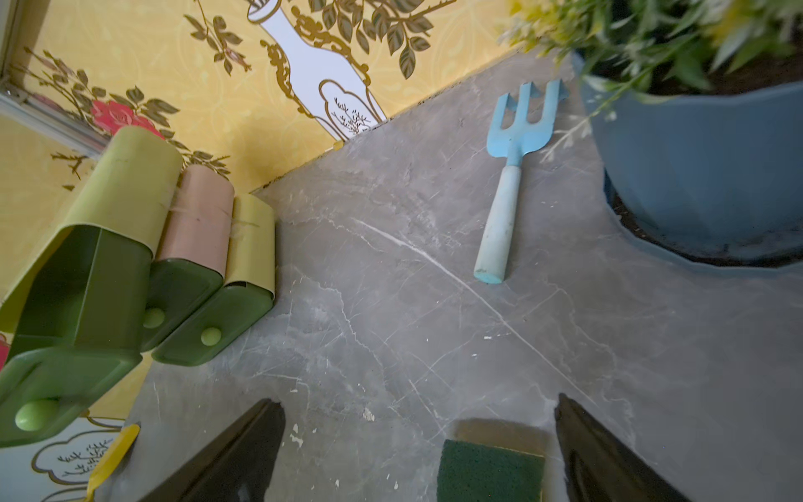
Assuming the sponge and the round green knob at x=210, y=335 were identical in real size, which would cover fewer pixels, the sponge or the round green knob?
the round green knob
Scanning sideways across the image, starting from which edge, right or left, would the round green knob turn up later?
right
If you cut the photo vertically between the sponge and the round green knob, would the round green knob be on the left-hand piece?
yes
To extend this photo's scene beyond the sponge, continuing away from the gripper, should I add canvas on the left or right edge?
right
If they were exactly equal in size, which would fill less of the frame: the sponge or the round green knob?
the round green knob
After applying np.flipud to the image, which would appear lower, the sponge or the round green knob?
the round green knob
